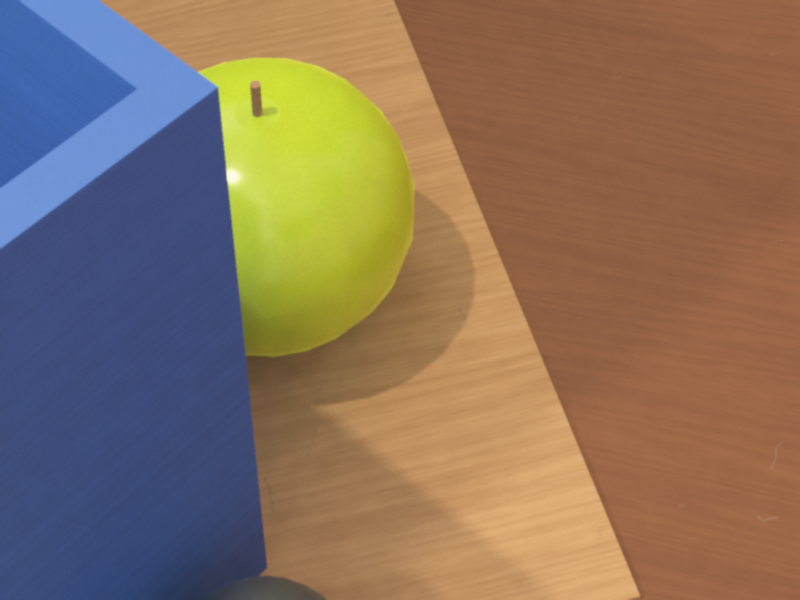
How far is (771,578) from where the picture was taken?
19.36 inches

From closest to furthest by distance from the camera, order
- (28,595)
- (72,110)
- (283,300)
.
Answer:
(72,110) < (28,595) < (283,300)

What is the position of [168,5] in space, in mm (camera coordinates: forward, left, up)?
(606, 69, 88)

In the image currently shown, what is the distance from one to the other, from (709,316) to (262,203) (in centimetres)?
13.3

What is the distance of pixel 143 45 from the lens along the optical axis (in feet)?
1.185

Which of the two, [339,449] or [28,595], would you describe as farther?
[339,449]

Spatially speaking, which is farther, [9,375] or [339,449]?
[339,449]

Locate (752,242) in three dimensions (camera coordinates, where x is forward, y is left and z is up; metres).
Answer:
(0.554, -0.096, 0.016)

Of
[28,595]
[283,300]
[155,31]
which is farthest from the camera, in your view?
[155,31]

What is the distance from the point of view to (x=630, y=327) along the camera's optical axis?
1.762ft

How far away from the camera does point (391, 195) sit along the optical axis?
19.46 inches

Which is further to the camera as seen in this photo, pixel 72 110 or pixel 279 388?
pixel 279 388

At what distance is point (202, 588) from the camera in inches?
18.48

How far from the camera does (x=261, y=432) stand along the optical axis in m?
0.515

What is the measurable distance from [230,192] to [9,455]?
0.402ft

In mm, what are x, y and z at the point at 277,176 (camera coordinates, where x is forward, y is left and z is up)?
(478, 29, 29)

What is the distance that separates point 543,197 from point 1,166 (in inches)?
7.31

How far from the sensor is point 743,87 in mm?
589

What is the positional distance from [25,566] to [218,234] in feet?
0.255

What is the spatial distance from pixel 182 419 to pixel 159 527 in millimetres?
32

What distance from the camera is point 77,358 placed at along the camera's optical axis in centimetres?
37.1

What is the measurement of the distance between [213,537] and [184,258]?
0.100 meters

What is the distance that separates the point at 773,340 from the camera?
535 millimetres
